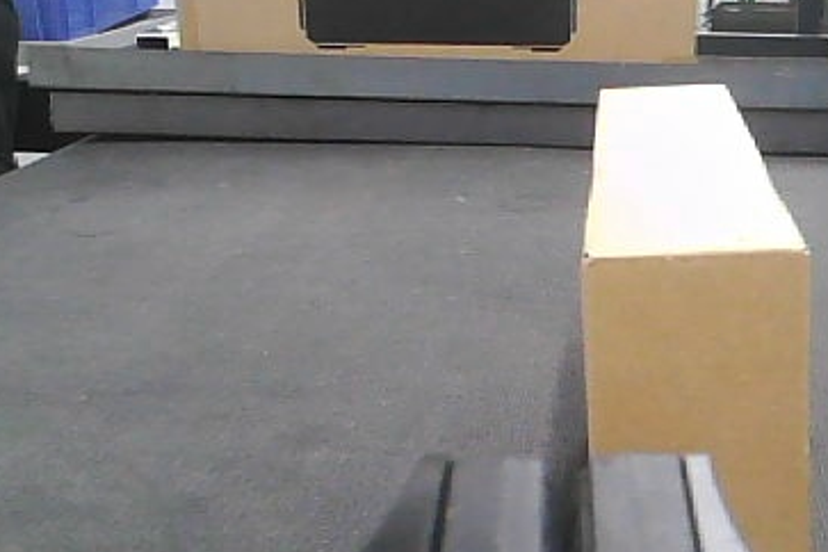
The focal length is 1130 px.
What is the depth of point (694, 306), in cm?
27.2
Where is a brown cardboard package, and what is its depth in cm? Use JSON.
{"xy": [694, 270], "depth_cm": 26.9}
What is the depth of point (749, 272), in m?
0.268
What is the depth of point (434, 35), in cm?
99.3
